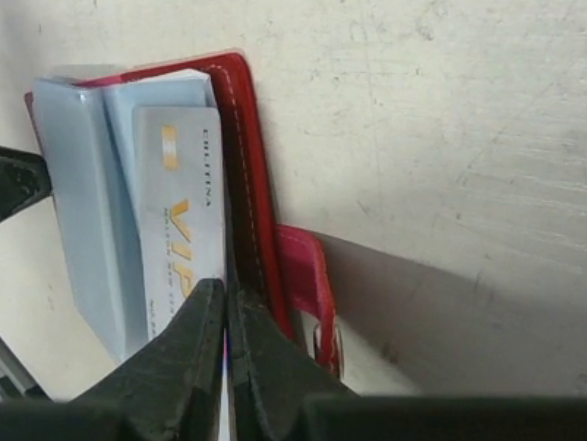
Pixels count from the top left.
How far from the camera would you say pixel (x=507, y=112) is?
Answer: 99 mm or so.
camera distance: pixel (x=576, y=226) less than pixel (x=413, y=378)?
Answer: yep
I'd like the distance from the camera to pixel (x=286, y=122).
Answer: It's 140 mm away.
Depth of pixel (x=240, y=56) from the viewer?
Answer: About 144 mm from the camera.
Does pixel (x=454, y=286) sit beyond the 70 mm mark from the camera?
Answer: yep
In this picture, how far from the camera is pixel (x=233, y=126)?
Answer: 149 mm or so.
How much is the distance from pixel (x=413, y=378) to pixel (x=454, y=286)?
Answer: It comes to 27 mm.
